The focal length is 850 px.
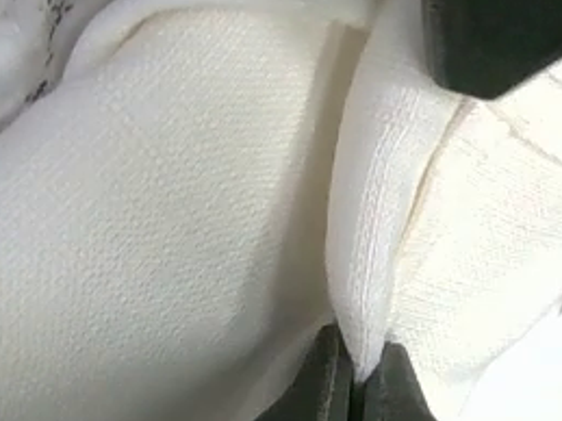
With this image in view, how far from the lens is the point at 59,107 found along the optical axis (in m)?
0.119

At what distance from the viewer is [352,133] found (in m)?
0.126

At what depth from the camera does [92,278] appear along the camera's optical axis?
0.117 meters

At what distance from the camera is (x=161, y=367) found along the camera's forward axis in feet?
0.410

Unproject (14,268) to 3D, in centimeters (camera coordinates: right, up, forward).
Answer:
(-3.3, -0.7, 11.3)

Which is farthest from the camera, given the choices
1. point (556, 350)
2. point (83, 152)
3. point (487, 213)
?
point (556, 350)

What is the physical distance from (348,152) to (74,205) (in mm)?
39

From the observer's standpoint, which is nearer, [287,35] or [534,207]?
[287,35]

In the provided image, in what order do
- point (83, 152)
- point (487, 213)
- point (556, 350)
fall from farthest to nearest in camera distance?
point (556, 350) → point (487, 213) → point (83, 152)

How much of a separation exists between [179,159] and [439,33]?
0.130 feet

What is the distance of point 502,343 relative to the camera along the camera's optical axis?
0.160 metres

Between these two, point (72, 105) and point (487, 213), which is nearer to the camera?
point (72, 105)

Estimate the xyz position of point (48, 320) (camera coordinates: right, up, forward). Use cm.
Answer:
(-3.0, -1.4, 11.5)

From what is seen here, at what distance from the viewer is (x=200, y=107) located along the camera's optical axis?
121mm

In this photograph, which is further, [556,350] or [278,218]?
[556,350]

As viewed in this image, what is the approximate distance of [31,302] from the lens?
0.114 metres

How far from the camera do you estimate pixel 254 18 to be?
0.399ft

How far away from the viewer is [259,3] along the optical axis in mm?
120

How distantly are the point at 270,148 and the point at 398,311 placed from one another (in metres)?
0.035

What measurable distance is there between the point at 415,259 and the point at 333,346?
1.9 cm

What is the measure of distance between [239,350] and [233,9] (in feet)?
0.166

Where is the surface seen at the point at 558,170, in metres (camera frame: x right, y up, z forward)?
(0.048, 0.007, 0.143)
